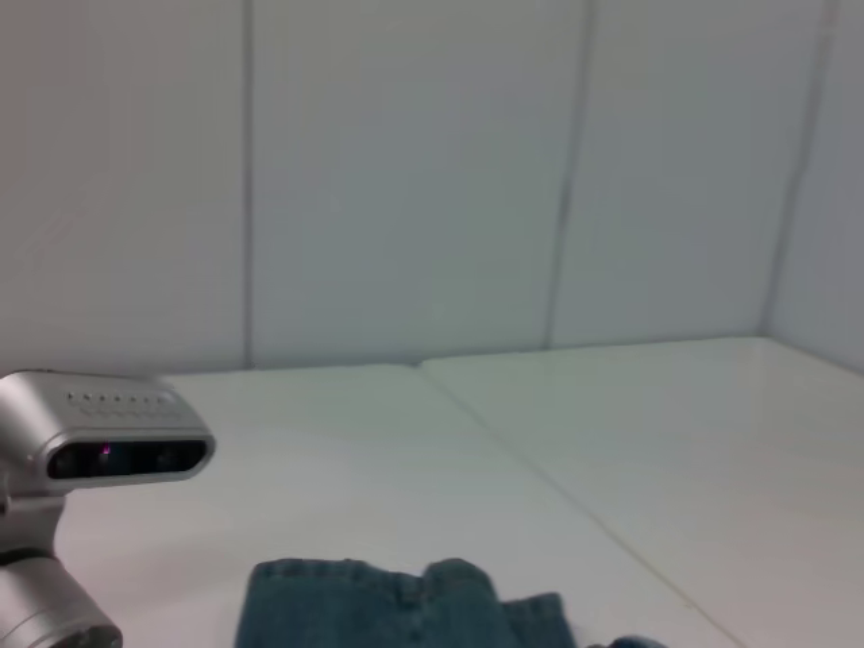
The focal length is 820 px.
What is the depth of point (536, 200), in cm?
96.9
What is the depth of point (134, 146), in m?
0.769
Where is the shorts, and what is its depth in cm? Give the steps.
Location: (398, 608)
Endpoints: (245, 603), (560, 603)
Span in pixels = 560 − 245 = 315 px
Actual span ≈ 20.2 cm
Distance from the camera = focal length × actual span ÷ span in pixels = 820 × 20.2 ÷ 315 = 52.6 cm
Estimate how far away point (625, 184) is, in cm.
101.5
